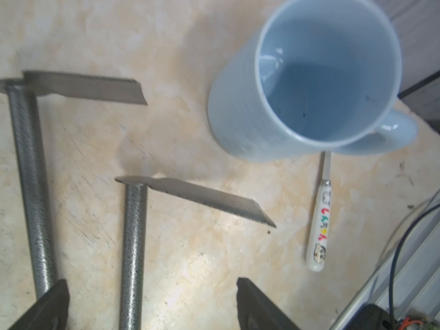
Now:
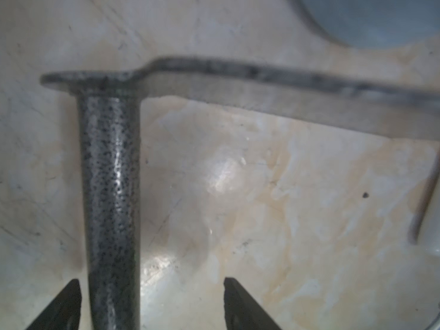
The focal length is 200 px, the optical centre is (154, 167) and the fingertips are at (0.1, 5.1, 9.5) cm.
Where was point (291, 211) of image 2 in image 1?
[226, 238]
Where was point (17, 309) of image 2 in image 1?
[82, 277]
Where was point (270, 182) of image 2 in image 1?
[212, 221]
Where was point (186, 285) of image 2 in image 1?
[168, 274]
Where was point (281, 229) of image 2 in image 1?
[221, 247]
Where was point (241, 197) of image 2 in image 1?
[198, 227]
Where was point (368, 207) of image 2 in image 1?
[272, 239]
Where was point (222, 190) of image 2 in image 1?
[187, 223]
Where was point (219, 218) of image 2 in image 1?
[186, 238]
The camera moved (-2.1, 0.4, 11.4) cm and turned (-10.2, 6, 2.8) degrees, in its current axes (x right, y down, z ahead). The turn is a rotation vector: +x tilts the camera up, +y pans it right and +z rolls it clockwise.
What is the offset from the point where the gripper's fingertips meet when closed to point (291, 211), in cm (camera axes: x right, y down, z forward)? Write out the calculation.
In image 1: (226, 238)
Lens distortion: small
Corrected for the turn = (226, 238) rotated by (10.2, -6, -2.8) degrees = (203, 196)
Shift in x = 203 - 291 = -88 px
Pixels from centre = 203 - 154 = 49 px
Depth = (focal length * move right - pixels from centre * move ahead) / shift = (200 * (-2.1) - 49 * 11.4) / (-88) = (-420 - 558.6) / (-88) = -978.6 / (-88) = 11.1 cm
Right of the camera = (x - centre x) * depth / focal length = (291 - 154) * 11.1 / 200 = 7.6 cm
Down from the camera = (y - centre y) * depth / focal length = (211 - 167) * 11.1 / 200 = 2.4 cm
From the fingertips = (right, down, depth) - fingertips = (7.6, 2.4, 11.1) - (0.1, 5.1, 9.5) = (7.5, -2.7, 1.6) cm
Would closing now pinch that exact spot? no
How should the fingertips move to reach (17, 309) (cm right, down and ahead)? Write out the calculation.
In image 1: (82, 277)
Lens distortion: small
Corrected for the turn = (82, 277) rotated by (10.2, -6, -2.8) degrees = (69, 241)
Shift in y = 241 - 309 = -68 px
Pixels from centre = 241 - 167 = 74 px
Depth = (focal length * move down - pixels from centre * move ahead) / shift = (200 * 0.4 - 74 * 11.4) / (-68) = (80 - 843.6) / (-68) = -763.6 / (-68) = 11.2 cm
Right of the camera ≈ -7.7 cm
Down from the camera ≈ 7.4 cm
From the fingertips = (right, down, depth) - fingertips = (-7.7, 7.4, 11.2) - (0.1, 5.1, 9.5) = (-7.8, 2.3, 1.7) cm
Would closing now pinch that exact spot? no
